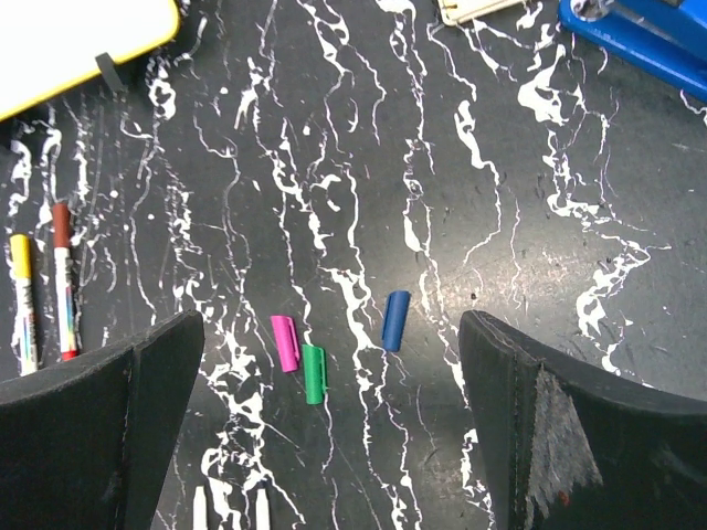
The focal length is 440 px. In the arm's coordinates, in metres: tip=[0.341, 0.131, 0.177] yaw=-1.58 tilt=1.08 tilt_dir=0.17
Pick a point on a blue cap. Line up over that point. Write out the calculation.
Blue cap: at (399, 298)
Going straight down, the gripper lands at: (410, 331)
Gap right in the image ~ -0.006 m
Gap up in the image ~ 0.022 m
Image right, in the arm's axes = (cos(yaw), sin(yaw)) = (cos(-1.58), sin(-1.58)) = (-0.009, -1.000)
Image up, in the arm's axes = (-sin(yaw), cos(yaw)) = (1.000, -0.009)
Move = gap right * image right + gap up * image up = -0.006 * (-0.009, -1.000) + 0.022 * (1.000, -0.009) = (0.022, 0.006) m
Target = tip + move = (0.341, 0.131) + (0.022, 0.006) = (0.363, 0.137) m
Length of the move = sqrt(0.022**2 + 0.006**2) = 0.023 m
Lined up already (within 0.02 m)? 0.023 >= 0.02, so no
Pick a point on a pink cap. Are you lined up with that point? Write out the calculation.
Pink cap: at (283, 325)
Going straight down, the gripper lands at: (410, 331)
Gap right in the image ~ -0.092 m
Gap up in the image ~ 0.005 m
Image right, in the arm's axes = (cos(yaw), sin(yaw)) = (cos(-1.58), sin(-1.58)) = (-0.009, -1.000)
Image up, in the arm's axes = (-sin(yaw), cos(yaw)) = (1.000, -0.009)
Move = gap right * image right + gap up * image up = -0.092 * (-0.009, -1.000) + 0.005 * (1.000, -0.009) = (0.006, 0.092) m
Target = tip + move = (0.341, 0.131) + (0.006, 0.092) = (0.347, 0.223) m
Length of the move = sqrt(0.006**2 + 0.092**2) = 0.092 m
Lined up (within 0.02 m)? 0.092 >= 0.02, so no
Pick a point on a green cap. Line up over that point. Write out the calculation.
Green cap: at (315, 367)
Going straight down, the gripper lands at: (410, 331)
Gap right in the image ~ -0.067 m
Gap up in the image ~ -0.025 m
Image right, in the arm's axes = (cos(yaw), sin(yaw)) = (cos(-1.58), sin(-1.58)) = (-0.009, -1.000)
Image up, in the arm's axes = (-sin(yaw), cos(yaw)) = (1.000, -0.009)
Move = gap right * image right + gap up * image up = -0.067 * (-0.009, -1.000) + (-0.025) * (1.000, -0.009) = (-0.024, 0.067) m
Target = tip + move = (0.341, 0.131) + (-0.024, 0.067) = (0.317, 0.198) m
Length of the move = sqrt((-0.024)**2 + 0.067**2) = 0.071 m
Lined up already (within 0.02 m)? 0.071 >= 0.02, so no
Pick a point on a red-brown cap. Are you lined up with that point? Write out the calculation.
Red-brown cap: at (60, 212)
Going straight down, the gripper lands at: (410, 331)
Gap right in the image ~ -0.315 m
Gap up in the image ~ 0.109 m
Image right, in the arm's axes = (cos(yaw), sin(yaw)) = (cos(-1.58), sin(-1.58)) = (-0.009, -1.000)
Image up, in the arm's axes = (-sin(yaw), cos(yaw)) = (1.000, -0.009)
Move = gap right * image right + gap up * image up = -0.315 * (-0.009, -1.000) + 0.109 * (1.000, -0.009) = (0.112, 0.314) m
Target = tip + move = (0.341, 0.131) + (0.112, 0.314) = (0.453, 0.445) m
Length of the move = sqrt(0.112**2 + 0.314**2) = 0.333 m
Lined up (within 0.02 m)? 0.333 >= 0.02, so no
